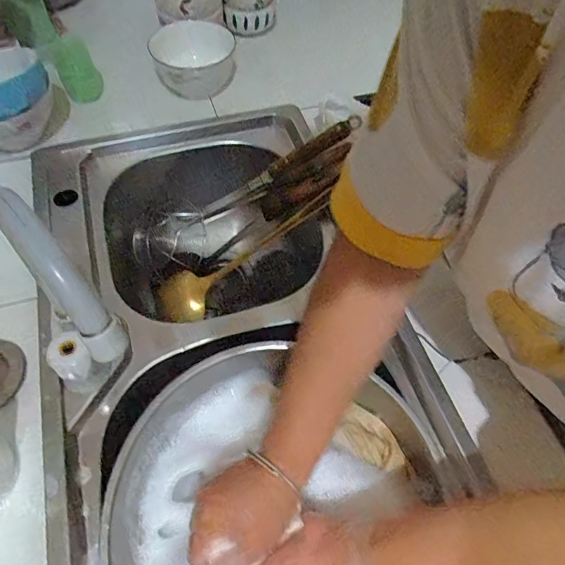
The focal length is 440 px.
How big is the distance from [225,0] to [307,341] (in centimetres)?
60.8

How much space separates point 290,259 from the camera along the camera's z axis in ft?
2.25

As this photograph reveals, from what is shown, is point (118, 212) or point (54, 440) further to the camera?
point (118, 212)

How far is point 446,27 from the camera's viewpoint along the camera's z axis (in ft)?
0.77

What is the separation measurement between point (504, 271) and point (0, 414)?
46.5 centimetres

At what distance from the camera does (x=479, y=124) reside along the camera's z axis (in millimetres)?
249

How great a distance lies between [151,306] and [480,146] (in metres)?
0.52

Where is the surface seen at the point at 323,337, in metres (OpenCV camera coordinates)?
(0.036, 0.048, 0.381)

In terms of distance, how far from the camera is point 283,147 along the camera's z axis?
67.0 centimetres

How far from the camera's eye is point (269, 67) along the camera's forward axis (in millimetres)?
880

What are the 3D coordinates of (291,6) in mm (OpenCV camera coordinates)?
(17, -536, 850)

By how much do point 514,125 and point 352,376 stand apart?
23.3cm

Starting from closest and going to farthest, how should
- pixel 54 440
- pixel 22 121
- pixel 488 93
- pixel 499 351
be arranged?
pixel 488 93, pixel 499 351, pixel 54 440, pixel 22 121

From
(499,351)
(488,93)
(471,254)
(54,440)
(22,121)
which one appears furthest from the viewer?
(22,121)

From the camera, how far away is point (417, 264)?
36.3 centimetres

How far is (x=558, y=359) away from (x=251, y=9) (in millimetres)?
709

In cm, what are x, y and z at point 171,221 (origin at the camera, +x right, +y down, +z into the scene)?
(-16.5, -9.0, 64.6)

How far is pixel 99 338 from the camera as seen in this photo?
24.8 centimetres

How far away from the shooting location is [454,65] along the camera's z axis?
0.784 ft

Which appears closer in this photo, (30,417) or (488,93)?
(488,93)

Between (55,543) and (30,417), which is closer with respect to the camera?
(55,543)

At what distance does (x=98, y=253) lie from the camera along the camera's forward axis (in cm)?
62.7

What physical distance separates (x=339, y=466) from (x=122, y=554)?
234 millimetres
